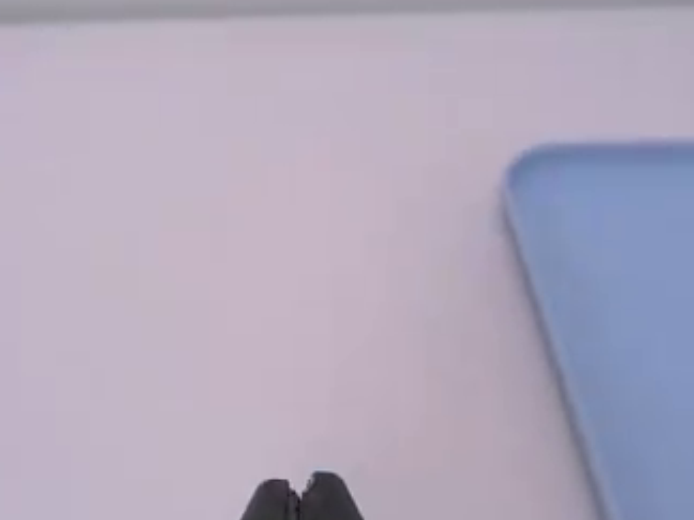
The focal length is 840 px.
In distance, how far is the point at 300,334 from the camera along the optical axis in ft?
1.069

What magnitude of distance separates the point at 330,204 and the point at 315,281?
51 mm

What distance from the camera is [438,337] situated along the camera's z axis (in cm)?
32.6

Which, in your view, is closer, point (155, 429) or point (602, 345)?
point (155, 429)

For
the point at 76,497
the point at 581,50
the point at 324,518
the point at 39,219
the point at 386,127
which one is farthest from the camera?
the point at 581,50

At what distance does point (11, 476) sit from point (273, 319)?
0.361 ft

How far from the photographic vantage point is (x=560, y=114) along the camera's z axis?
1.456 ft

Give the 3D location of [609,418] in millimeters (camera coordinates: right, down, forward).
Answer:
(90, 54, 298)

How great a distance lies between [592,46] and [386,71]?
127 millimetres

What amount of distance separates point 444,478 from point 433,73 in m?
0.261

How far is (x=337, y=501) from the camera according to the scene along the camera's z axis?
0.085 metres

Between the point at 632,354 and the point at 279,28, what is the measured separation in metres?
0.303

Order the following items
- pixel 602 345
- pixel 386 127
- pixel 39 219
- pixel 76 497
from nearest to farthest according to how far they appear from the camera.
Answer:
pixel 76 497
pixel 602 345
pixel 39 219
pixel 386 127

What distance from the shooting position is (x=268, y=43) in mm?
500

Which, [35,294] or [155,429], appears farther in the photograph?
[35,294]

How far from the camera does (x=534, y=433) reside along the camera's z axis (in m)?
0.295

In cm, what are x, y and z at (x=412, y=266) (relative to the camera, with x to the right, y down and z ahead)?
(2.7, 0.2, 35.6)

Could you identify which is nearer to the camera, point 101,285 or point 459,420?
point 459,420

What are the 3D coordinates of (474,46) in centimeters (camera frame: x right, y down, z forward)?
(7.5, -12.8, 49.9)

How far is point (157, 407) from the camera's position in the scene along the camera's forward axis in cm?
29.9

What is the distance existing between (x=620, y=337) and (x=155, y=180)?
21.8cm

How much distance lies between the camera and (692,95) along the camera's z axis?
0.460 m

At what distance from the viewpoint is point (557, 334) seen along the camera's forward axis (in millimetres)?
319
